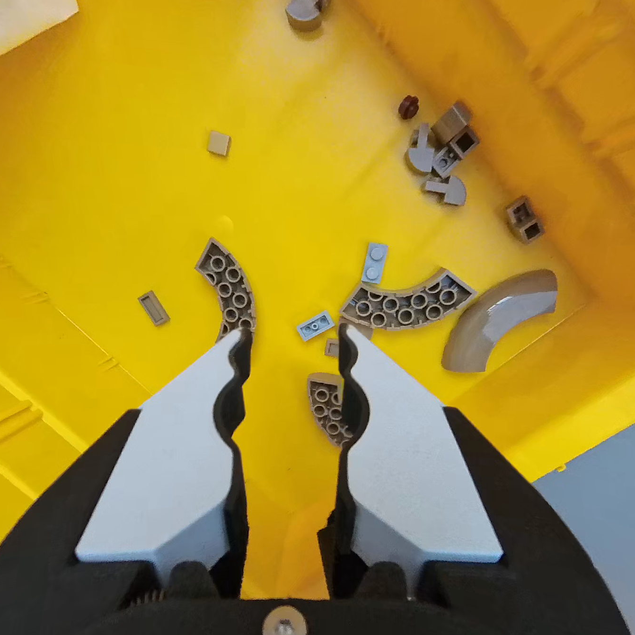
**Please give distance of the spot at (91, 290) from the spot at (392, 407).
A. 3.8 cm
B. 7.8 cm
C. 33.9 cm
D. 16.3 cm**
D

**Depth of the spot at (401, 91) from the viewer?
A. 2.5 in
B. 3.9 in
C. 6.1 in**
C

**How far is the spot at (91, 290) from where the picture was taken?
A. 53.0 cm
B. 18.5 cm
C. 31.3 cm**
B

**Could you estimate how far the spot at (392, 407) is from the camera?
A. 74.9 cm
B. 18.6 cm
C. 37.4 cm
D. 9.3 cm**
D

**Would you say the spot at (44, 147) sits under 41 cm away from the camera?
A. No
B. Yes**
B

